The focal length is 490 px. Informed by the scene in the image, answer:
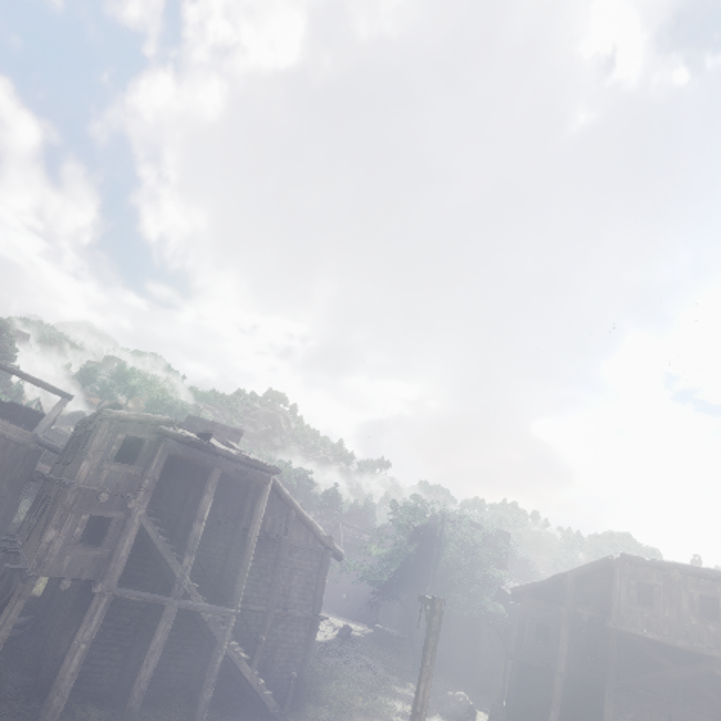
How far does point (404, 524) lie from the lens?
34.3 meters

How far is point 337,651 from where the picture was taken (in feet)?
101

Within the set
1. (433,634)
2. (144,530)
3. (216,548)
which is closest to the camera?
(433,634)

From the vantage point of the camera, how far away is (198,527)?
61.5 ft

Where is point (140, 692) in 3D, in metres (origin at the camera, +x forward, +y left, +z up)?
(16.67, 7.30, -11.10)

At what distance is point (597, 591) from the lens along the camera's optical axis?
29702mm

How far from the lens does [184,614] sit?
65.5ft

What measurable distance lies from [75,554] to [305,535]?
395 inches

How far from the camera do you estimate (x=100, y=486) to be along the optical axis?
17387 millimetres

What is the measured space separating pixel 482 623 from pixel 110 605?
26438mm

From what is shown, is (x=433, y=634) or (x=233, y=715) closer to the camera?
(x=433, y=634)

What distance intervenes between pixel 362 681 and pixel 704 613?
19.5 metres

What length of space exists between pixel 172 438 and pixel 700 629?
74.4 feet

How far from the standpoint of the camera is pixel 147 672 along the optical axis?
55.4ft

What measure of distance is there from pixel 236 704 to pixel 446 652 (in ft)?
73.9

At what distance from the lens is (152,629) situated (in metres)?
19.2

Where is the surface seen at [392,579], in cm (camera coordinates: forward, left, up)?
(3321, -224, -1493)

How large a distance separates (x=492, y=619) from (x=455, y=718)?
10.9 metres

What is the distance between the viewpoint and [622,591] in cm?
2163

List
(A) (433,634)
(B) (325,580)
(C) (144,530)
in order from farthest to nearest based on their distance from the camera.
1. (B) (325,580)
2. (C) (144,530)
3. (A) (433,634)

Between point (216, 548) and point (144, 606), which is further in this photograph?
point (216, 548)

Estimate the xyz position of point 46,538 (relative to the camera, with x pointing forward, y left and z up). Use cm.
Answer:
(1618, 1005, -576)

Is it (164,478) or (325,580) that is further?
(325,580)
